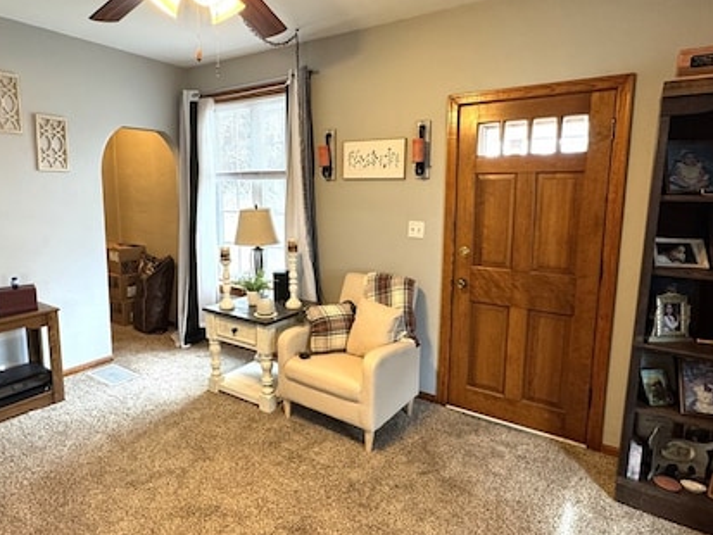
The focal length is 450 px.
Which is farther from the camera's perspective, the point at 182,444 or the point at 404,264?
the point at 404,264

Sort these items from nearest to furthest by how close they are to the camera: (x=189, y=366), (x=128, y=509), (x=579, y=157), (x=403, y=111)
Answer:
(x=128, y=509) < (x=579, y=157) < (x=403, y=111) < (x=189, y=366)

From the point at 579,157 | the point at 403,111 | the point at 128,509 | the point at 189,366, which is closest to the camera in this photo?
the point at 128,509

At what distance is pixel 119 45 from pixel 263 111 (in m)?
1.20

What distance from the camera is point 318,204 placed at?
3.40m

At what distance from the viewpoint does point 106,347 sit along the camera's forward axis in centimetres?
359

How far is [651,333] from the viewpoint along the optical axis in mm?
2235

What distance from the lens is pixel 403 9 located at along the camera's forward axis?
2.72 metres

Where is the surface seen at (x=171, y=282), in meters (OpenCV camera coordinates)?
(-1.94, 0.14, 4.45)

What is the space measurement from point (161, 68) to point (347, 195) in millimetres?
2085

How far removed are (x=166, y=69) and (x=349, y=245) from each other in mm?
2311

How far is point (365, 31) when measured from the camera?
3009 millimetres

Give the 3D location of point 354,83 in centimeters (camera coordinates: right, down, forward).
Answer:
(-3, -130, 310)

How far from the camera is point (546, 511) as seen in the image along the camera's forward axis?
7.20 feet

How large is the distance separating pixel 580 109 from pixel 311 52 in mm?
1858

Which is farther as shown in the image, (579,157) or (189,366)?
(189,366)

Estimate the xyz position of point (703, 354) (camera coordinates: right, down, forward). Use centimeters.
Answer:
(145, 36, 207)

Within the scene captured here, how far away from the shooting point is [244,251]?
4.05 metres

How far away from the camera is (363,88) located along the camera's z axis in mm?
3072

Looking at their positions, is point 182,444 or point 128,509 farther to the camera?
point 182,444

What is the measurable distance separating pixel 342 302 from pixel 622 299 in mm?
1602

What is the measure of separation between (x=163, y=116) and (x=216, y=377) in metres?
2.31

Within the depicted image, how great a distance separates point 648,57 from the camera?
231 centimetres
